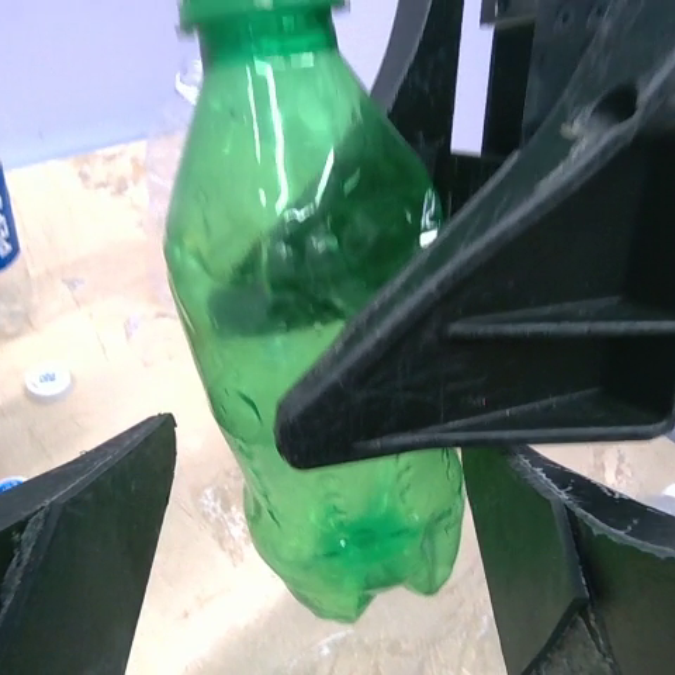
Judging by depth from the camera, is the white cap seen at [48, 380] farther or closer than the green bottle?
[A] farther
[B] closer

A

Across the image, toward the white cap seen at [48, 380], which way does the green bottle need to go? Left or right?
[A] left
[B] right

A

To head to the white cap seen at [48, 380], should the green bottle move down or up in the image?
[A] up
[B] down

B

